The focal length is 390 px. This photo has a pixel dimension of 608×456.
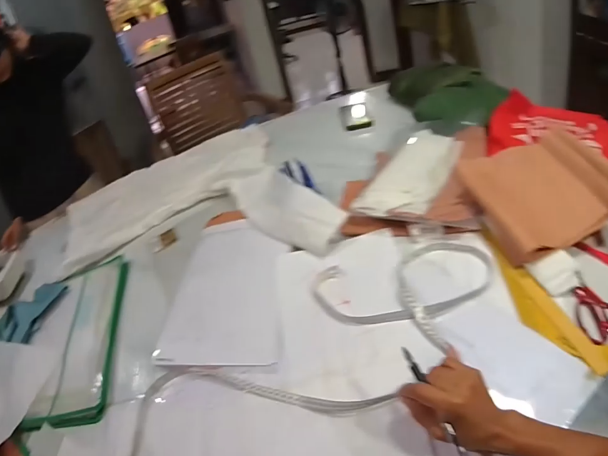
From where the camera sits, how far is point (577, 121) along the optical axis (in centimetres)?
71.8

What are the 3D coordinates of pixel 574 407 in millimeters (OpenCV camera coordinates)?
(315, 209, 334)

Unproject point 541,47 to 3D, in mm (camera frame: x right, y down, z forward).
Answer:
(1213, -990, 1586)

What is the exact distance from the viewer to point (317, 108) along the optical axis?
3.870 feet

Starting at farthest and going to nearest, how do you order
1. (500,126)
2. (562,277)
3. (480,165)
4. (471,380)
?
(500,126)
(480,165)
(562,277)
(471,380)

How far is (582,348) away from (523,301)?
4.52 inches

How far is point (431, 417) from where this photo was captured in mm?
337

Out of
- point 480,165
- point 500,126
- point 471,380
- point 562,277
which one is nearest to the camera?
point 471,380

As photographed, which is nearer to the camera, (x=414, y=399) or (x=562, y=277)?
(x=414, y=399)

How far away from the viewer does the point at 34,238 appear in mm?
1045

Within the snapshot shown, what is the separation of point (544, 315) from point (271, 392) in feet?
1.29

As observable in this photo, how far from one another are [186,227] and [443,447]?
678 millimetres

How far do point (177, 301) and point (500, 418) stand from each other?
548 millimetres

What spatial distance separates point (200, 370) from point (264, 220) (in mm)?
317

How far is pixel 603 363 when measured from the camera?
361 mm

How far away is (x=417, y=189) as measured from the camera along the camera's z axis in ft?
2.19

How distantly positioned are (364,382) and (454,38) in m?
1.80

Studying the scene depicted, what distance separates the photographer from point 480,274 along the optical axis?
53.8cm

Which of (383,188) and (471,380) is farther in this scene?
(383,188)

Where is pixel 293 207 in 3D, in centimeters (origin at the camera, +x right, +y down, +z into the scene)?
(-1.9, -3.6, 66.9)

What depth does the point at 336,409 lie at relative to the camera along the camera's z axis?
43.6 cm

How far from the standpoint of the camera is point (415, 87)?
99.2 cm
